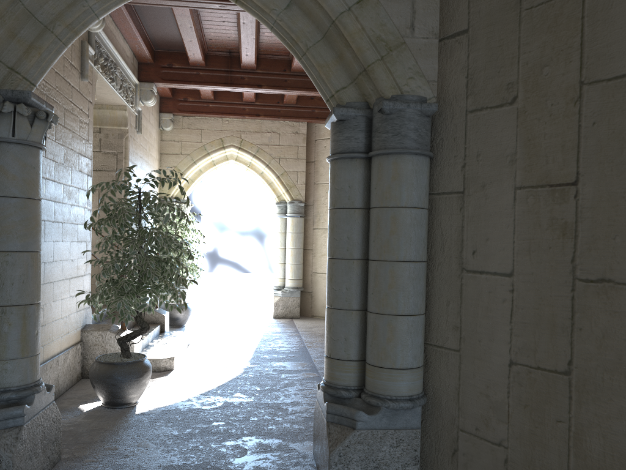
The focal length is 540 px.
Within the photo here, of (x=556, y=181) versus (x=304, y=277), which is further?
(x=304, y=277)

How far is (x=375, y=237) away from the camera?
93.6 inches

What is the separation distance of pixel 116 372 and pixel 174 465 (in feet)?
3.36

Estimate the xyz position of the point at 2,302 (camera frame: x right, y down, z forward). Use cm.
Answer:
(-132, 18, 230)

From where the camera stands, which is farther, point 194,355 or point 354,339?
point 194,355

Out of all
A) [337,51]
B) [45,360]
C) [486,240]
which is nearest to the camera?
[486,240]

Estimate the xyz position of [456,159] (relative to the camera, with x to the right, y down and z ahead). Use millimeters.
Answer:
(622, -435, 2341)

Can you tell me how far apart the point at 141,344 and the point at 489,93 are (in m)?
3.59

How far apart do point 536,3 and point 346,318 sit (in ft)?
4.85

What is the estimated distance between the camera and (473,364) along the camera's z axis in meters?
2.26

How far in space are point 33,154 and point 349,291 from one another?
1.52 meters

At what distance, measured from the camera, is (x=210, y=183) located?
32.1 ft

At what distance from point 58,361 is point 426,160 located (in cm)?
291

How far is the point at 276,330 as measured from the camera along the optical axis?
696 cm

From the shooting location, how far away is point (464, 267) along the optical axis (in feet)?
7.57

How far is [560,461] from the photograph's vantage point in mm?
1950

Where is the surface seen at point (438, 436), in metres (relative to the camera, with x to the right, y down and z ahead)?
(0.56, 0.79, 2.42)

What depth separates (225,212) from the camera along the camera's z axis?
387 inches

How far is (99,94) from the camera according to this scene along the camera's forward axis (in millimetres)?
5318

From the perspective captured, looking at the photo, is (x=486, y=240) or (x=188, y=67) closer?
(x=486, y=240)

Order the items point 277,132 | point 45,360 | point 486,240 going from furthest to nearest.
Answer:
point 277,132, point 45,360, point 486,240

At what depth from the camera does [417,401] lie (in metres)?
2.35

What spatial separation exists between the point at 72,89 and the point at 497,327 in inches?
137
